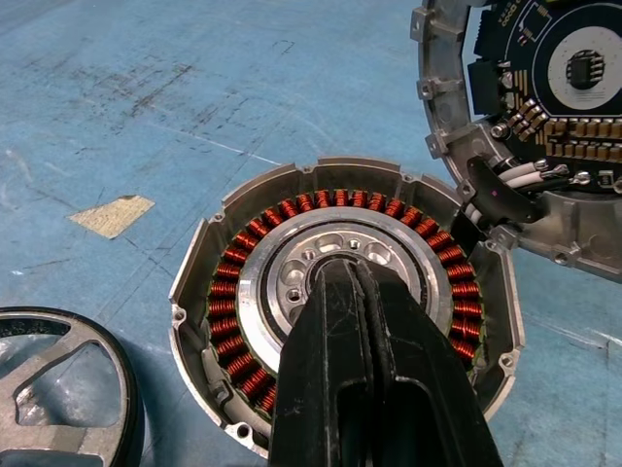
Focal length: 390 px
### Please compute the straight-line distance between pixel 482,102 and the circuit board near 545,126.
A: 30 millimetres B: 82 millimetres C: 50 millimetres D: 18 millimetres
D: 18 millimetres

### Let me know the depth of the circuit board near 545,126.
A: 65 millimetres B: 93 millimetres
B: 93 millimetres

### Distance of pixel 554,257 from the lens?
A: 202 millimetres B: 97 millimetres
B: 97 millimetres

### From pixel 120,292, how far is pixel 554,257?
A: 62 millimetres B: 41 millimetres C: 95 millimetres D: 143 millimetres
D: 143 millimetres

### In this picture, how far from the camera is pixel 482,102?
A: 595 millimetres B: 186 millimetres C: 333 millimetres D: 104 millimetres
D: 104 millimetres

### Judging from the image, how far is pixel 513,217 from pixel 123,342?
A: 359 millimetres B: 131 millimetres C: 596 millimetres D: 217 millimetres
B: 131 millimetres

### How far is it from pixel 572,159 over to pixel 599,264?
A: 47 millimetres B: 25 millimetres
B: 25 millimetres

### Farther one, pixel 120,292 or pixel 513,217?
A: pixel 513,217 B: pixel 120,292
B: pixel 120,292

